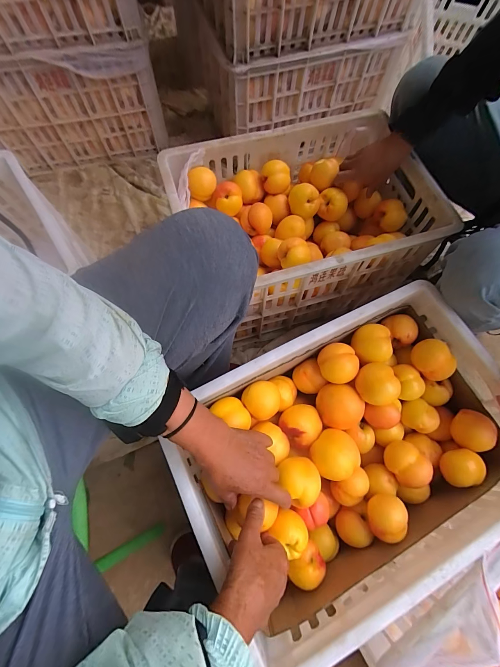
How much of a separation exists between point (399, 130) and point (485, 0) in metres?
0.92

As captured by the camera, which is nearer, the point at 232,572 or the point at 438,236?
the point at 232,572

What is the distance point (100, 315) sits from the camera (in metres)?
0.27

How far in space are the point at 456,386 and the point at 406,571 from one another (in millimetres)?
303

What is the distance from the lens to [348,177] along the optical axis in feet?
2.04

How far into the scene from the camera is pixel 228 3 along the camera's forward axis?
545 millimetres

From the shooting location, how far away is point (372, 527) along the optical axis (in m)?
0.44

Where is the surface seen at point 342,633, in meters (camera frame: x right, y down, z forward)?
(0.108, 0.350, 0.341)

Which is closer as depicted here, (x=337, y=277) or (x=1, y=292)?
(x=1, y=292)

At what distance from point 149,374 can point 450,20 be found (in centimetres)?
155.1

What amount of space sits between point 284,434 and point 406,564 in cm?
22.8

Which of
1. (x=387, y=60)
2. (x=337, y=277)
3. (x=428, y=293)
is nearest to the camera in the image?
(x=428, y=293)

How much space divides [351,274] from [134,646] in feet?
1.93

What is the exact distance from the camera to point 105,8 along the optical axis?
60.3 centimetres

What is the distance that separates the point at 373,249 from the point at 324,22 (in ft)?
2.39

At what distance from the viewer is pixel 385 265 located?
0.59 m

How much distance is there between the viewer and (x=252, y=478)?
37.3 cm

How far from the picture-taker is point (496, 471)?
470 millimetres

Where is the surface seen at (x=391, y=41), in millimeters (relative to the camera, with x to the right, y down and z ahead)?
(378, -782, 782)

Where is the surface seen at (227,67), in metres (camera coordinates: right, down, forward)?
(-0.053, -0.614, 0.675)

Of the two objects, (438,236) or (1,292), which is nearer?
(1,292)

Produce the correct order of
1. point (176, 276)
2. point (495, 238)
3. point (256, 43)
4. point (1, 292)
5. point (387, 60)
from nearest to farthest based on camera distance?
point (1, 292) < point (176, 276) < point (495, 238) < point (256, 43) < point (387, 60)

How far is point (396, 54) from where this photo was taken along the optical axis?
0.83m
